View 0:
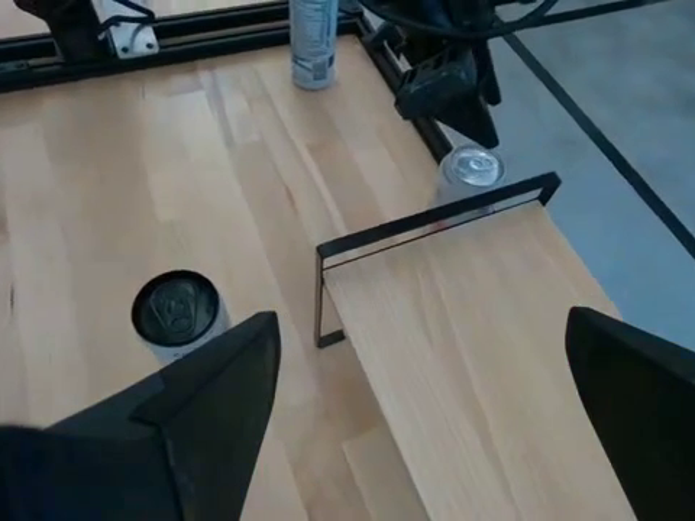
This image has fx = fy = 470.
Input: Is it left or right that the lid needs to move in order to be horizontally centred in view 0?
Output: left
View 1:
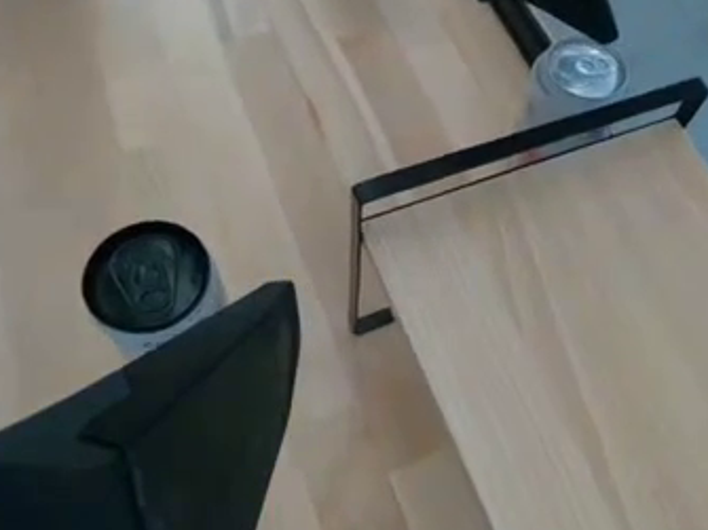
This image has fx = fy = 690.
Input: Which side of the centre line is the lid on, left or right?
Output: right
